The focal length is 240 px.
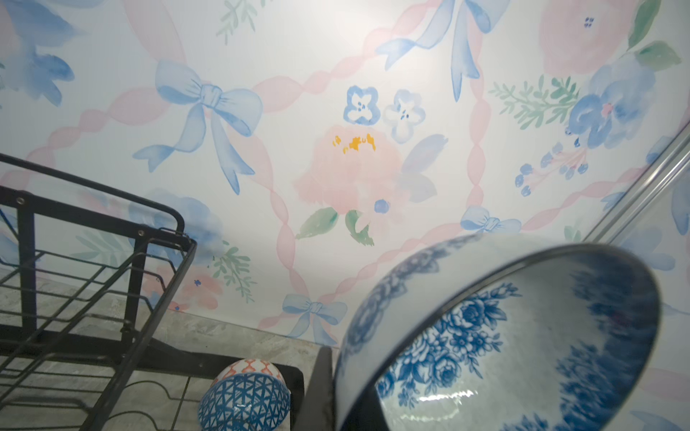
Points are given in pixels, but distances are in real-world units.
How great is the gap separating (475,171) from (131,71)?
0.57m

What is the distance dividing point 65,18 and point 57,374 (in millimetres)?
411

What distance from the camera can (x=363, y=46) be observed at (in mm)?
357

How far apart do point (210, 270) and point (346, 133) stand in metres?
0.35

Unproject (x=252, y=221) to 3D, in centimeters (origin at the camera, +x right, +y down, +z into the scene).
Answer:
(-15.8, 0.0, 43.6)

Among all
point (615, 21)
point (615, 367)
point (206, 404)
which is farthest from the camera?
point (615, 21)

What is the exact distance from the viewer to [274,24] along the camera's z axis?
1.086 feet

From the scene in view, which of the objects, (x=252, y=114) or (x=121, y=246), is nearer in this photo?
(x=252, y=114)

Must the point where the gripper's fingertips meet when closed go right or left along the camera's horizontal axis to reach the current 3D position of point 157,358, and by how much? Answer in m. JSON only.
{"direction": "left", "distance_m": 0.250}

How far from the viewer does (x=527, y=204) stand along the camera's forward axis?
0.50 m

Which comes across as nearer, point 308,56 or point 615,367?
point 615,367

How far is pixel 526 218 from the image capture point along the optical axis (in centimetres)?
51.4

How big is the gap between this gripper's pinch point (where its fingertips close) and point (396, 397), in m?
0.04

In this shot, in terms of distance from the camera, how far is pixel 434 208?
1.571 ft

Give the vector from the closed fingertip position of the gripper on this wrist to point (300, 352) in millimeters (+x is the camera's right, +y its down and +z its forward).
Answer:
(-82, 209, 418)

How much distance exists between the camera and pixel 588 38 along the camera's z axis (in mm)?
391

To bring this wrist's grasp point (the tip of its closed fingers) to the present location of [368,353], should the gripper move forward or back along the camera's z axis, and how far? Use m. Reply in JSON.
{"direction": "back", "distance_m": 0.026}

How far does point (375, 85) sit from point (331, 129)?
9.2 cm

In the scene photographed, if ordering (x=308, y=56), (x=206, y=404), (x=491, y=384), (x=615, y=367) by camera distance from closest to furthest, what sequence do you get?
(x=615, y=367) → (x=491, y=384) → (x=206, y=404) → (x=308, y=56)

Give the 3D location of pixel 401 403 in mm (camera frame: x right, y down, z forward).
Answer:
(30, 82, 116)

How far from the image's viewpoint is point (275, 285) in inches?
19.50

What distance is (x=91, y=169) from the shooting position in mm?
366

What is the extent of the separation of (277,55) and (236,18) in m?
0.06

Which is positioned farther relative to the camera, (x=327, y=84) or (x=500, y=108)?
(x=500, y=108)

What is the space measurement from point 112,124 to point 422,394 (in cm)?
48.3

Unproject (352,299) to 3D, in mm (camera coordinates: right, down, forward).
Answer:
(28, 161, 538)

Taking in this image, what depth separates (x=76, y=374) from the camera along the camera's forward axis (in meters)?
0.30
